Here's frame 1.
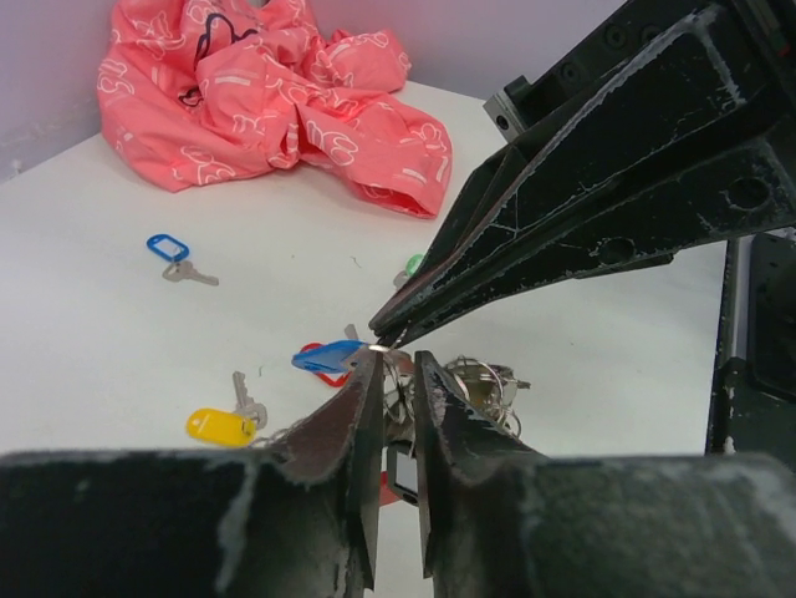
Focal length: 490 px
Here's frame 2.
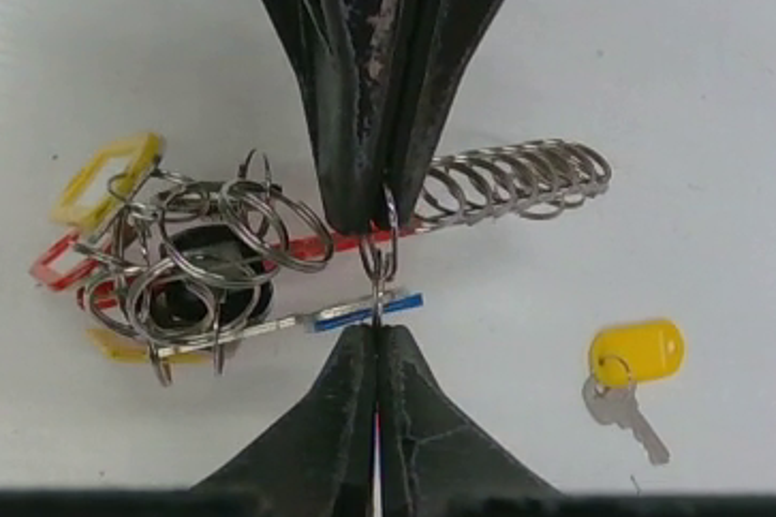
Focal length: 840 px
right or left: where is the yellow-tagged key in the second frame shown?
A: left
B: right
B
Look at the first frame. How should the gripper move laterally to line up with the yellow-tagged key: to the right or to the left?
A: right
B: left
B
